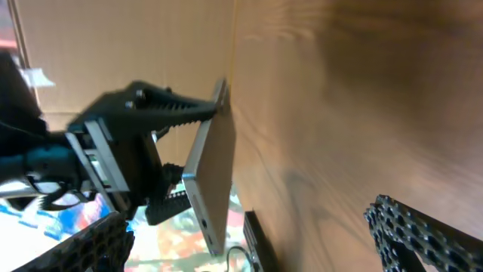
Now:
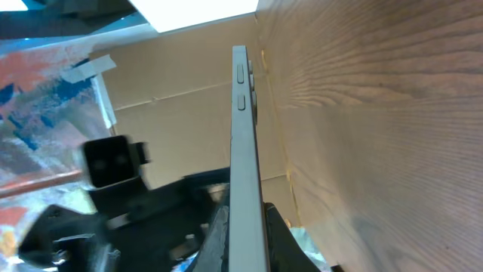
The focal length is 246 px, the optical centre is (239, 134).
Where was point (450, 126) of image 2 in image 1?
[481, 82]
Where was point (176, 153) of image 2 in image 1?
[102, 53]
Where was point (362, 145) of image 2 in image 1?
[330, 93]
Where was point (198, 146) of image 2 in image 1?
[132, 54]
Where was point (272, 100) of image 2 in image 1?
[234, 28]
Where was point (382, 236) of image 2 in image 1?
[313, 195]
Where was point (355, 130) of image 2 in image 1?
[329, 74]
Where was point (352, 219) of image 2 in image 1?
[284, 171]
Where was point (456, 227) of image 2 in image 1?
[414, 203]
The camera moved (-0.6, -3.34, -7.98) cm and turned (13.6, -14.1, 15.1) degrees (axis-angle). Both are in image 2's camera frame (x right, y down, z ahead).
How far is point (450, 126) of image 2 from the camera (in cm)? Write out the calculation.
Same point in image 1: (481, 82)
Lens distortion: small
Without the rotation = (481, 82) rotated by (-13.6, 14.1, -15.1) degrees = (593, 47)
Shift in x = 593 - 450 = 143 px
Pixels from centre = 593 - 239 = 354 px
Depth = (focal length * move right - pixels from centre * move ahead) / shift = (246 * (-0.6) - 354 * (-7.98)) / 143 = (-147.6 - (-2824.92)) / 143 = 2677.32 / 143 = 18.7 cm
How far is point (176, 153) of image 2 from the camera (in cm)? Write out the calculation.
Same point in image 1: (102, 53)
Lens distortion: small
Without the rotation = (102, 53) rotated by (-13.6, 14.1, -15.1) degrees = (169, 144)
Shift in y = 144 - 153 = -9 px, too small to triangulate
Depth by eye: about 89.3 cm
